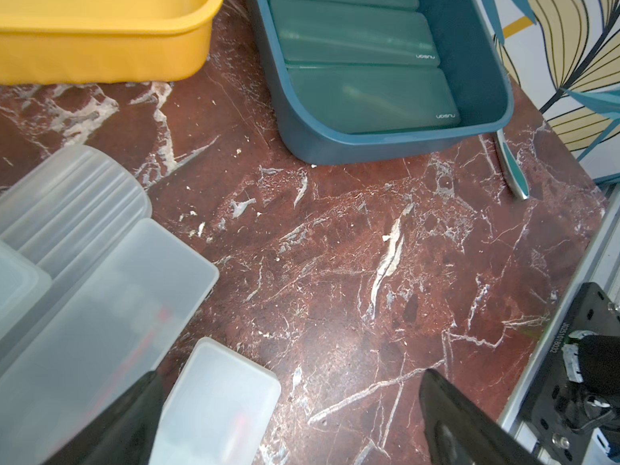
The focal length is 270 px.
point column 460, row 108 range from camera ... 32.4 cm.
line length point column 460, row 108 to point column 102, row 148 ... 37.0 cm.
camera range to point column 575, row 225 ... 39.8 cm.
point column 284, row 91 depth value ... 19.5 cm.
distance from camera to point column 16, row 404 ... 14.3 cm.
Distance (point column 16, row 404, point column 284, row 91) ... 24.8 cm.
farther target (point column 102, row 148, point column 45, row 401) ... Point column 102, row 148.
